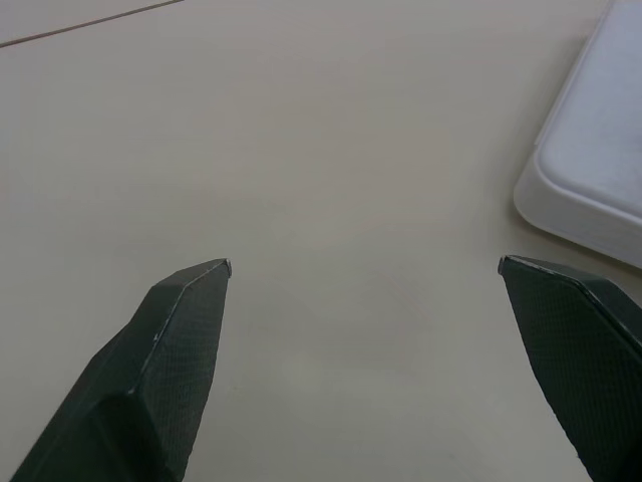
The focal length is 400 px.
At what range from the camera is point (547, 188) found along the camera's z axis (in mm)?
153

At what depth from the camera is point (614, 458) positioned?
62 millimetres

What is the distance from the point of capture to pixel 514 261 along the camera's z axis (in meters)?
0.099

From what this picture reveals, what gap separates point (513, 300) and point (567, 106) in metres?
0.119

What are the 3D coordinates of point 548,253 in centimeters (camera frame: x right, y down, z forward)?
(9.7, 0.4, 16.7)

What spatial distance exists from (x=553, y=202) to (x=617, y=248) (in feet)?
0.099

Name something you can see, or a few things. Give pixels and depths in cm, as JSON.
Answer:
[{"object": "white box", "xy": [592, 185], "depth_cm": 14.7}]

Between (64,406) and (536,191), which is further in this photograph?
(536,191)

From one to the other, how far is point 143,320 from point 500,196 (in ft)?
0.547

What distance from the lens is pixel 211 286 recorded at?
88mm

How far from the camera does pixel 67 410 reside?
0.055m

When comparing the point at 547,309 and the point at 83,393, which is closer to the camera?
the point at 83,393

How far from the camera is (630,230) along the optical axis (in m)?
0.144

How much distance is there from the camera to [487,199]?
0.182m

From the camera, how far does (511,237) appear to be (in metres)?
0.171

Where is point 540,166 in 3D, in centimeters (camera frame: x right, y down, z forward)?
(8.7, -3.0, 15.5)

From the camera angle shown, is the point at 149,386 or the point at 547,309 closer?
the point at 149,386

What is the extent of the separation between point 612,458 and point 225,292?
0.082 m
